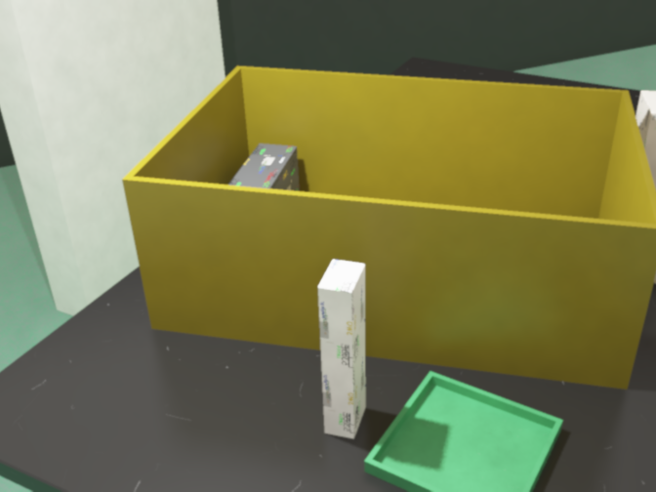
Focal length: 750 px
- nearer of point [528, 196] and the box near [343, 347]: The box near [343, 347].
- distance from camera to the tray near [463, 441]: 80 cm.
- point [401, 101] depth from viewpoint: 116 cm.
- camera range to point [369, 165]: 123 cm.
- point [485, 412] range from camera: 84 cm.
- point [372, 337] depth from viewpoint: 91 cm.
